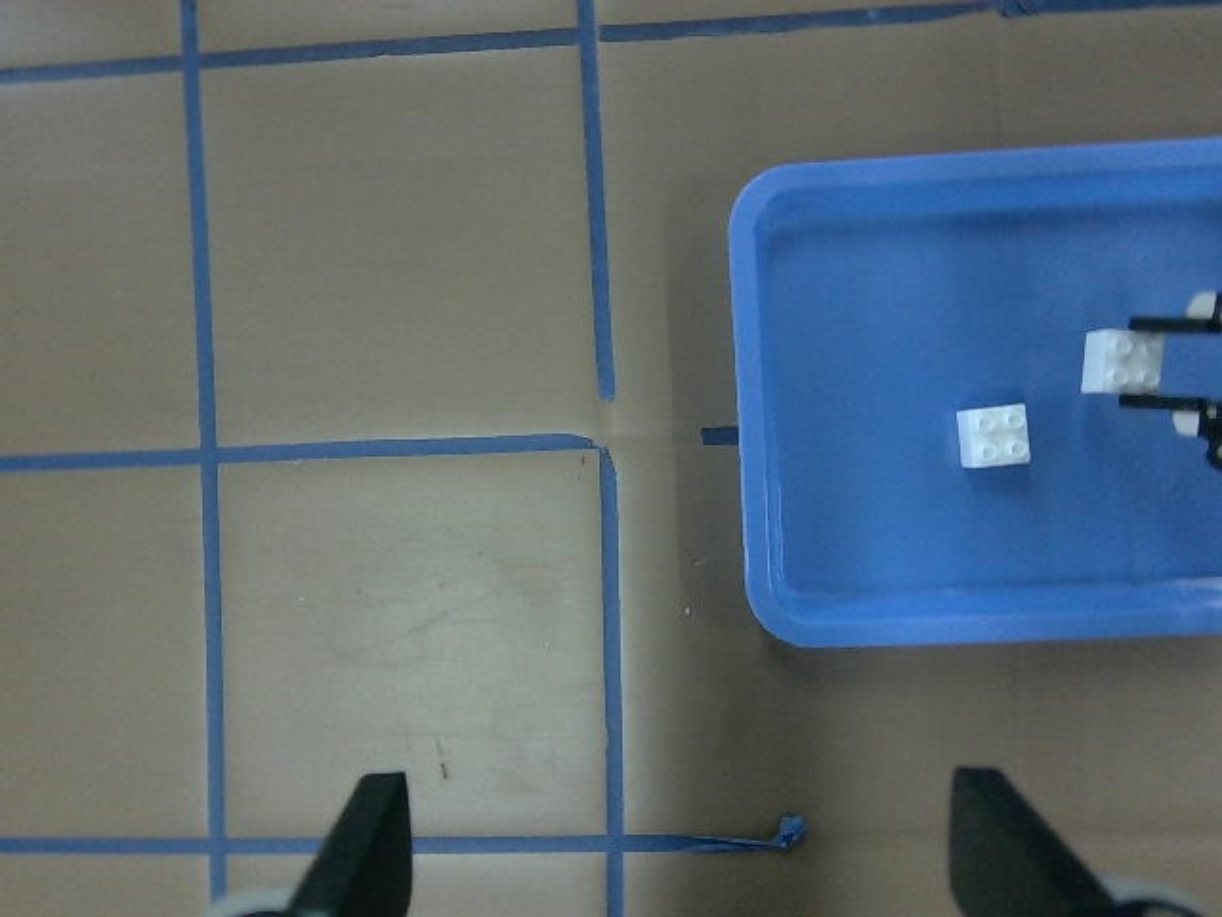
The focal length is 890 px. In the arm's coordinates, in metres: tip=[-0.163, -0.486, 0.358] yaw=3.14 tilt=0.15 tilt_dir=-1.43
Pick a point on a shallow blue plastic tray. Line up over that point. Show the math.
Shallow blue plastic tray: pixel (909, 291)
Spot straight below the gripper: (657, 582)
Gap right in the image ≈ 0.152 m
Gap up in the image ≈ 0.169 m
Image right, in the arm's axes = (cos(yaw), sin(yaw)) = (cos(3.14), sin(3.14)) = (-1.000, 0.002)
Image up, in the arm's axes = (-sin(yaw), cos(yaw)) = (-0.002, -1.000)
Move = gap right * image right + gap up * image up = 0.152 * (-1.000, 0.002) + 0.169 * (-0.002, -1.000) = (-0.152, -0.169) m
New position = tip + move = (-0.163, -0.486) + (-0.152, -0.169) = (-0.315, -0.655) m
Distance to move = sqrt((-0.152)^2 + (-0.169)^2) = 0.227 m
Lined up before moving (within 0.02 m)? 0.227 >= 0.02, so no
